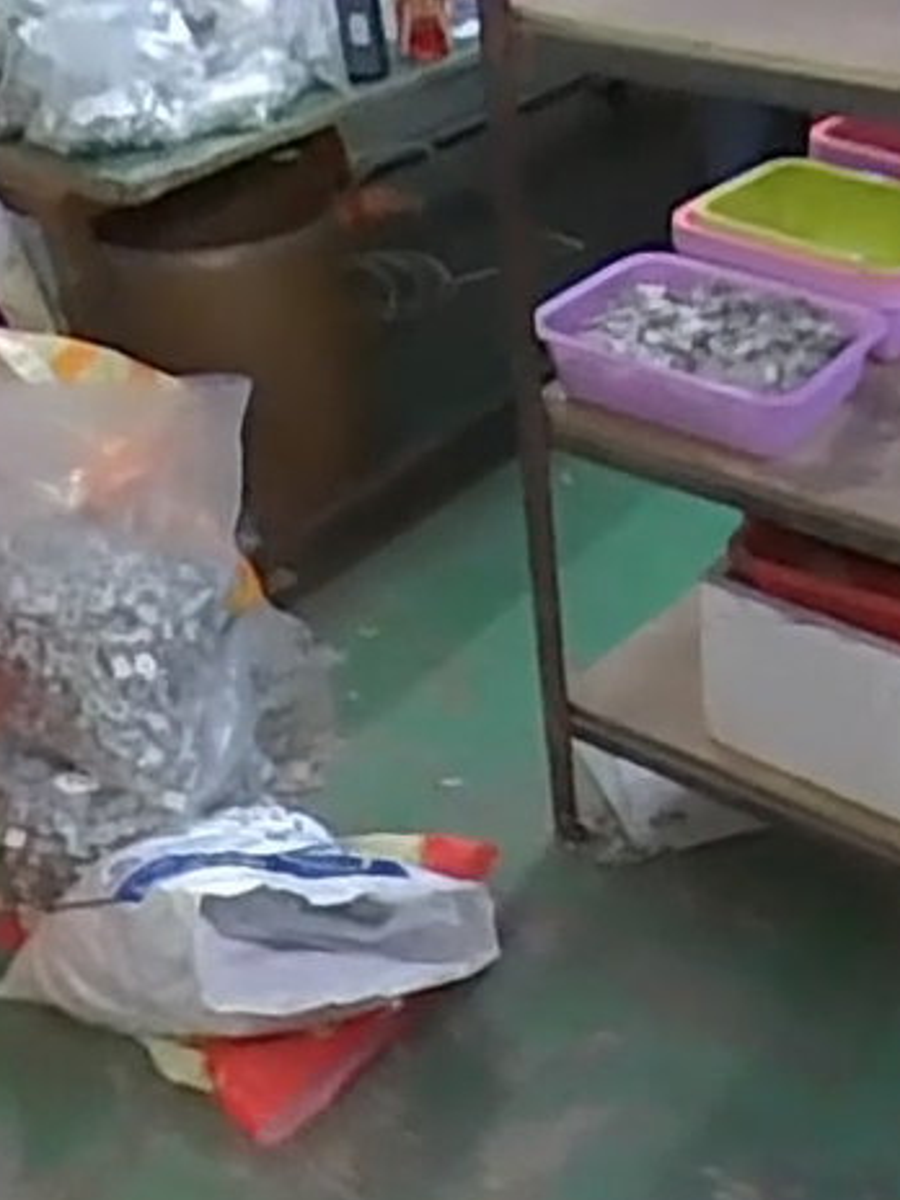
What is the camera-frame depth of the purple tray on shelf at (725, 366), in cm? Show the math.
Edges: (539, 305), (846, 401)
Actual size across the line of sight ≈ 30.4 cm
Size in pixels = √((846 − 539)² + (401 − 305)²) = 322 px
Focal length ≈ 1580 px
Depth = focal length × actual size ÷ size in pixels = 1580 × 30.4 ÷ 322 = 149.2 cm
